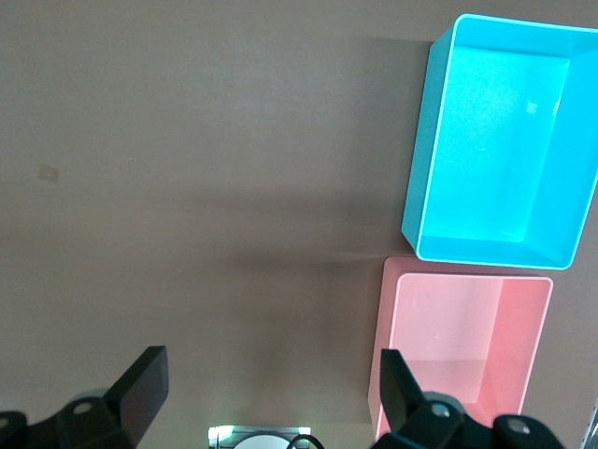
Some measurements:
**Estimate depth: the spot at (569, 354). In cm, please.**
68.9

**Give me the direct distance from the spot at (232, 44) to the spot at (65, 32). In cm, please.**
23.4

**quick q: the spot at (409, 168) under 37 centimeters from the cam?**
nope

